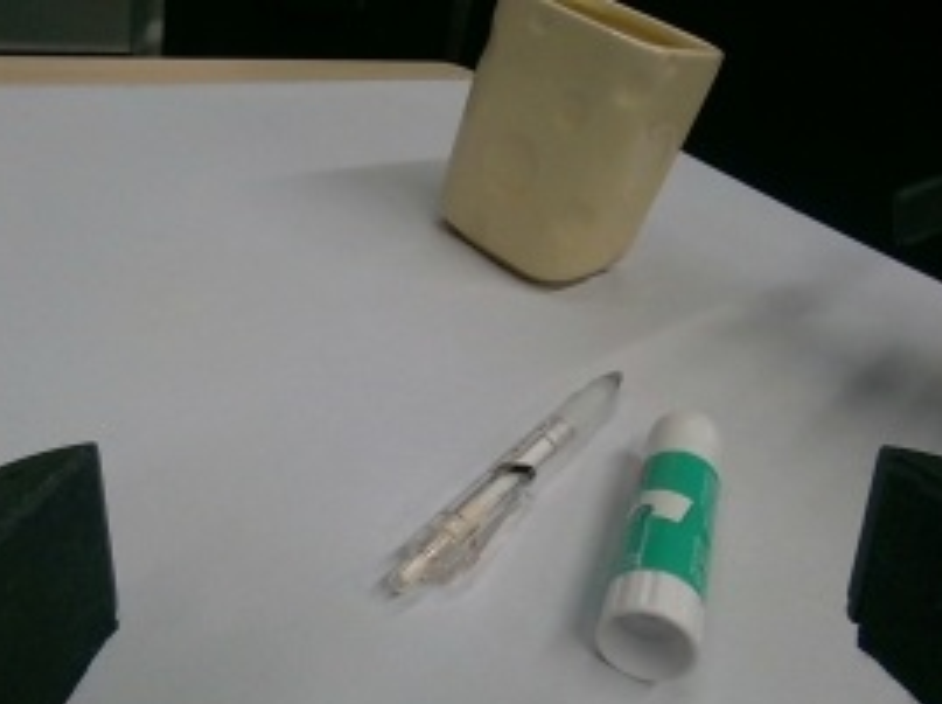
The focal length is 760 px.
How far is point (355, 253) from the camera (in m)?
0.335
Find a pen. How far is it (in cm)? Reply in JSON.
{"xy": [442, 551], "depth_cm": 20.4}
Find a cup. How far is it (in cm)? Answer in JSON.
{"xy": [597, 78], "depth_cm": 30.1}
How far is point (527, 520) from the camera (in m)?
0.235
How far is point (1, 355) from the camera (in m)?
0.227
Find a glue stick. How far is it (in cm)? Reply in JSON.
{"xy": [646, 639], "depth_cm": 19.0}
